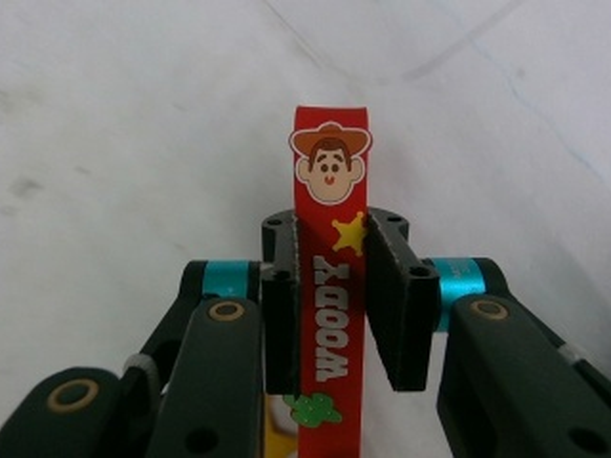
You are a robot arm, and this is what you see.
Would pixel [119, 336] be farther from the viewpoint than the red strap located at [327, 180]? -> Yes
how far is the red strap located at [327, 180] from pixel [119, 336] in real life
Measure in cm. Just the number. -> 8.7
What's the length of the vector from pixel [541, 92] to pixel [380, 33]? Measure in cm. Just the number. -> 4.9
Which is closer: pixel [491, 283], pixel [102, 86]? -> pixel [491, 283]
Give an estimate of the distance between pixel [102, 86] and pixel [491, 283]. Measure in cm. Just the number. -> 12.8
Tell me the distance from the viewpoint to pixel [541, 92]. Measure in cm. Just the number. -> 12.1
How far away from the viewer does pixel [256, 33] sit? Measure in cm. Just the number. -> 12.9
